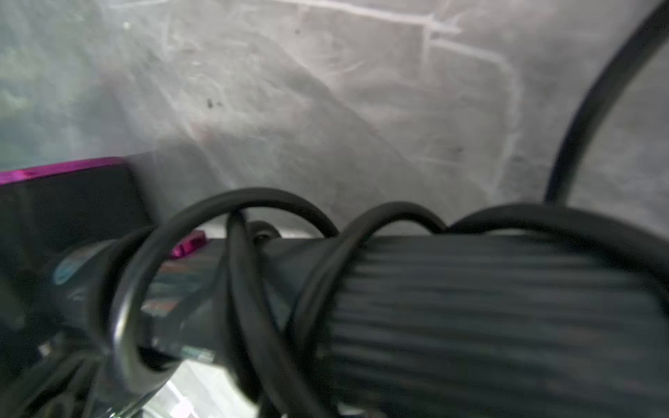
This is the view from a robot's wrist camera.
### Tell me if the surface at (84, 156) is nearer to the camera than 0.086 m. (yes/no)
no

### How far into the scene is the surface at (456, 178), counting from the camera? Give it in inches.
approx. 2.9 in

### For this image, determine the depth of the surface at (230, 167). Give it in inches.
approx. 4.1 in

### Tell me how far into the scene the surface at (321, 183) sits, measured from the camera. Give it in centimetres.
approx. 9.0 cm

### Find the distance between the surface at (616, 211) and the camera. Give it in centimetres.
approx. 6.2 cm

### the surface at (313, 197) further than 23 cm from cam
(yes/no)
no

